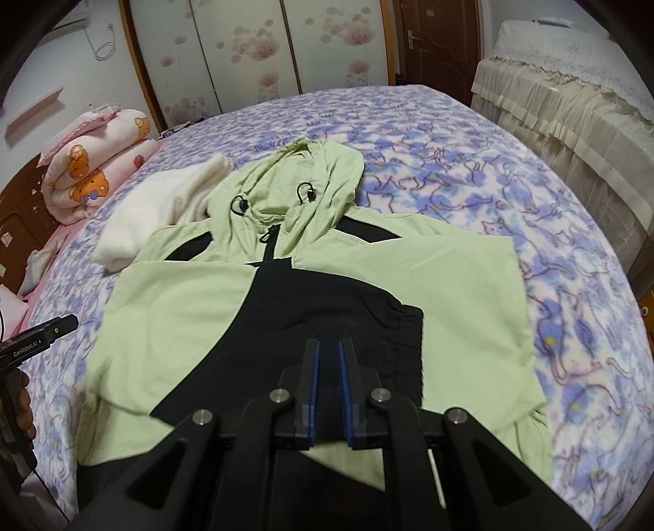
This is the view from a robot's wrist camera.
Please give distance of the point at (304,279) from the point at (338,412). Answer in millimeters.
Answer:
Close to 139 millimeters.
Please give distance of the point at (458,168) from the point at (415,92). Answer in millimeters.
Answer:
Close to 766 millimeters.
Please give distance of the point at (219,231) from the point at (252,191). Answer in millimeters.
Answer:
Close to 92 millimeters.
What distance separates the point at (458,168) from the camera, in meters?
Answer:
The point at (458,168) sits about 0.388 meters away.
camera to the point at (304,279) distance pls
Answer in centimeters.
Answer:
26.2 centimeters or so.
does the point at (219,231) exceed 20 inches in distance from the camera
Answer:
No.
